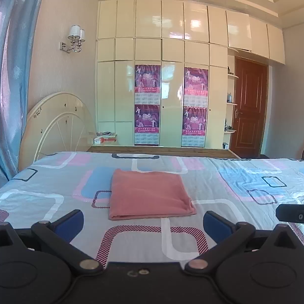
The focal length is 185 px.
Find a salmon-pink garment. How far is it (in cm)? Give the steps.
Location: (150, 194)
Endpoints: (110, 194), (186, 191)
Size in the image = √((186 − 110)² + (194 − 191)²) = 76 px
True size ≈ 24.8 cm
Depth = focal length × true size / size in the image = 185 × 24.8 / 76 = 60.4 cm
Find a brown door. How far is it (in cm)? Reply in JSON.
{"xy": [249, 106], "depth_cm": 301.8}
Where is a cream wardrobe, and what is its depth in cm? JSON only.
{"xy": [173, 86], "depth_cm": 253.4}
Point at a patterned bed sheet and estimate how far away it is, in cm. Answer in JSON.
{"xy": [235, 198], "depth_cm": 58.4}
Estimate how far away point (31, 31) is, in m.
0.72
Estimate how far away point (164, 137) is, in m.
2.82
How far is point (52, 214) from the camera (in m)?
0.47
